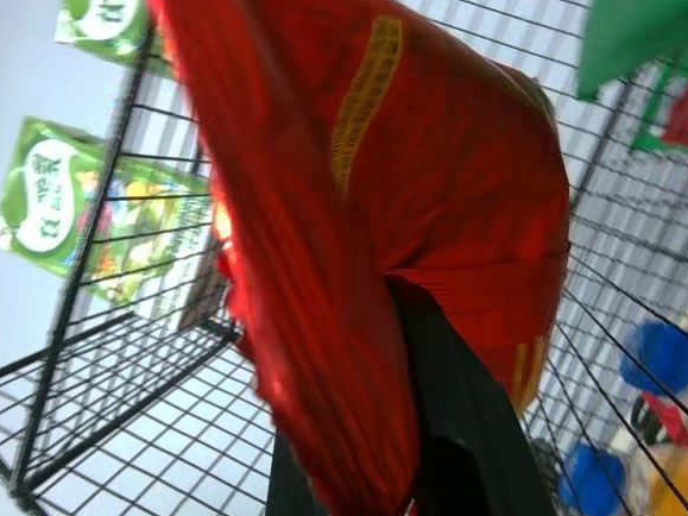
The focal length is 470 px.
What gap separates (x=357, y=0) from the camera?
0.243 feet

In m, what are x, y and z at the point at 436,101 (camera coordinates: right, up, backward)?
(0.018, 0.031, -0.091)

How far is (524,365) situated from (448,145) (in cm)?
6.9

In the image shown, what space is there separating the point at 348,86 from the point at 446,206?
38mm

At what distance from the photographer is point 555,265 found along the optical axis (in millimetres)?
128

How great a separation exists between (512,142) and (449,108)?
0.85 inches

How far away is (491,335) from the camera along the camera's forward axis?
0.12 meters

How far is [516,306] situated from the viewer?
0.399ft

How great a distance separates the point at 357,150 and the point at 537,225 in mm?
59

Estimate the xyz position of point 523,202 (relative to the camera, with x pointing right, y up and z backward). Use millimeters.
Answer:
(44, 14, -114)

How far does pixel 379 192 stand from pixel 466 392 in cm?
4.4

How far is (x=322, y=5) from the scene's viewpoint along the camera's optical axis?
0.233ft

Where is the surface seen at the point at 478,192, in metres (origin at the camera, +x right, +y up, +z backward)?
(0.031, 0.015, -0.107)

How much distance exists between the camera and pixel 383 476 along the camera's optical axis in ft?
0.20

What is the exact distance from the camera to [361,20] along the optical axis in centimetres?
7.6

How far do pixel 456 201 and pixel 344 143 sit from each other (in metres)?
0.04

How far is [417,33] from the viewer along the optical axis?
0.08 metres

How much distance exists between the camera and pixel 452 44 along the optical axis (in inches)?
3.63
